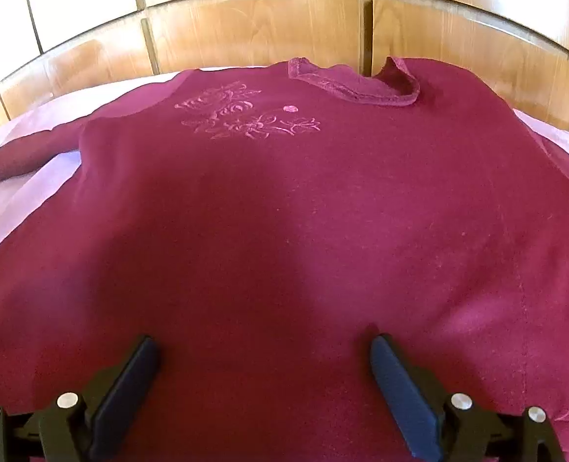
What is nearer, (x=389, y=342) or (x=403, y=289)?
(x=389, y=342)

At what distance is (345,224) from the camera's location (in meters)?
0.14

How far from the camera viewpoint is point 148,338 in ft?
0.32

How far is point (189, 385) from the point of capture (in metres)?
0.09

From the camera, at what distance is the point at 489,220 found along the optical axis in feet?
0.47

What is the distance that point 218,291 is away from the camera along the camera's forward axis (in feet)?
0.40

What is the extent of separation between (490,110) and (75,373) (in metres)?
0.36

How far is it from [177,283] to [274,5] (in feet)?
1.53

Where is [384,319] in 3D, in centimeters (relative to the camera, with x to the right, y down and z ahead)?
(3.9, 3.3, 11.0)

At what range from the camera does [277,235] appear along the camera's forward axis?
0.461 ft

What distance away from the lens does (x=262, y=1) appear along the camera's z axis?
0.39 meters

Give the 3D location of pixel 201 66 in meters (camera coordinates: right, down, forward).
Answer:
(-0.148, -0.312, 0.495)

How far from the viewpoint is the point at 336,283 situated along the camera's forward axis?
0.399ft

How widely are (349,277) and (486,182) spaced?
126mm

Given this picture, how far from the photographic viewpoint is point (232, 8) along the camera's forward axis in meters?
0.40

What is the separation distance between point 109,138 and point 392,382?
25.7 cm

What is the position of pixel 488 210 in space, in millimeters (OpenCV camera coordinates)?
(120, -15, 149)

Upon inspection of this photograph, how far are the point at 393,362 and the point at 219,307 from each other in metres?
0.07

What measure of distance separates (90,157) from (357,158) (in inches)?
7.87

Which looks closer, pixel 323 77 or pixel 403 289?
pixel 403 289

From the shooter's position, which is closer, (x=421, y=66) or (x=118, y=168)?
(x=118, y=168)

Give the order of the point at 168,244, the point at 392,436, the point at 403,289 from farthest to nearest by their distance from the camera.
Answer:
the point at 168,244
the point at 403,289
the point at 392,436

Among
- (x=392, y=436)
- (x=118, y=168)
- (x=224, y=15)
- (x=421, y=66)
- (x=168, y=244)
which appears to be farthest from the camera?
(x=224, y=15)
